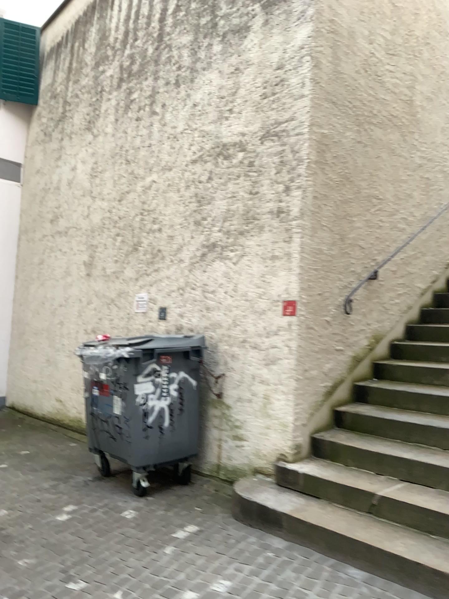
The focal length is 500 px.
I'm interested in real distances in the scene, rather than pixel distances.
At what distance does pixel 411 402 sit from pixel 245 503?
1.59m

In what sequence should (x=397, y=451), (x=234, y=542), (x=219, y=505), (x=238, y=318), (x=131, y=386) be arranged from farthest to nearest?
(x=238, y=318) → (x=131, y=386) → (x=219, y=505) → (x=397, y=451) → (x=234, y=542)

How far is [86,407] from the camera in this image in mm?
4762

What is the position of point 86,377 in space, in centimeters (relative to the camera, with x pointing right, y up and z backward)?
(-132, -75, -476)

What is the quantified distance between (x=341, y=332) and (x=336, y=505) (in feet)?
4.83

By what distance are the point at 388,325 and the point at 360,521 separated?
2225 millimetres

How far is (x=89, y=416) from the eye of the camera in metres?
4.73

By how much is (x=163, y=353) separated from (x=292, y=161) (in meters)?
1.92

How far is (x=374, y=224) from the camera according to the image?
471 cm

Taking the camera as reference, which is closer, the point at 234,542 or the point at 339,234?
the point at 234,542

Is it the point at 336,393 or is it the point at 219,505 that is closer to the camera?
the point at 219,505

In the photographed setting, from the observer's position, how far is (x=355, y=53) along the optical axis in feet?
14.8

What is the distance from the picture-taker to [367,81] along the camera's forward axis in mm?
4590

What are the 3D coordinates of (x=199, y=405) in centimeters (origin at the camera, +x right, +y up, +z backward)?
(-25, -99, -464)

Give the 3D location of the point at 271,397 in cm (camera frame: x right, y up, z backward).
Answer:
(37, -80, -403)

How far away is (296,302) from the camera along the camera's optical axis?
13.1 ft

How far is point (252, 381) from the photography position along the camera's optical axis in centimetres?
423

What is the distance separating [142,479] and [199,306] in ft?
5.43

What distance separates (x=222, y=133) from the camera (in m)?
4.88

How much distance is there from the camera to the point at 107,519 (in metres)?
3.71

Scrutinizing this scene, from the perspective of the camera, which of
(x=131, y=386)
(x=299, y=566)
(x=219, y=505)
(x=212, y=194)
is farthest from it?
(x=212, y=194)

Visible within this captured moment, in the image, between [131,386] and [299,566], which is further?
[131,386]

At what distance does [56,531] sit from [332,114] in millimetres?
3922
